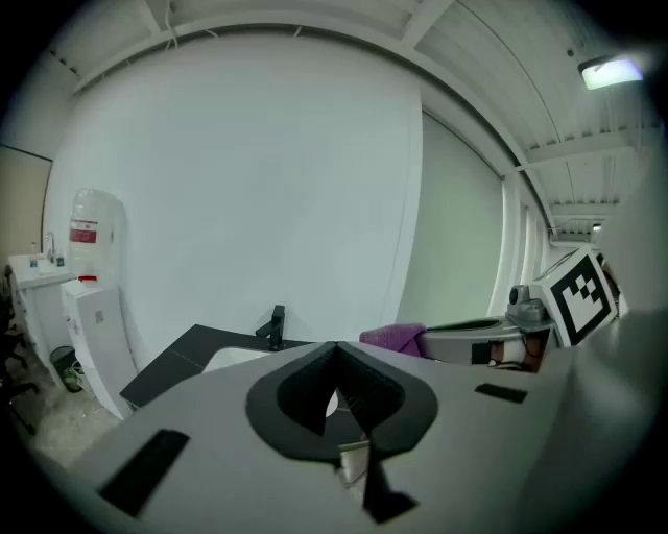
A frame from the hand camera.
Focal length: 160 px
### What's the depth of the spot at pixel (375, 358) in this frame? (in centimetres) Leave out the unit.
8

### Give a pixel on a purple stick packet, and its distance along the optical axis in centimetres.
not in frame

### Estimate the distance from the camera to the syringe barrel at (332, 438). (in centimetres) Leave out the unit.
not in this picture

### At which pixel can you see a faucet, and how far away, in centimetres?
(273, 326), 59 cm

